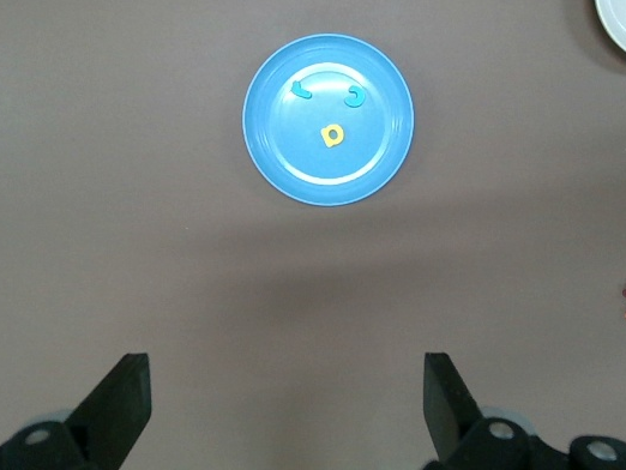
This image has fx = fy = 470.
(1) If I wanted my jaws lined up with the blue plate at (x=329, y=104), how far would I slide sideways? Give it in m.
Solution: right by 0.023 m
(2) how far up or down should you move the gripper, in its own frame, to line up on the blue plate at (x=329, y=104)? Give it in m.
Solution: up by 0.126 m
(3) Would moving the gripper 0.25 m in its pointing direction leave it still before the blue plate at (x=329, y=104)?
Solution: yes
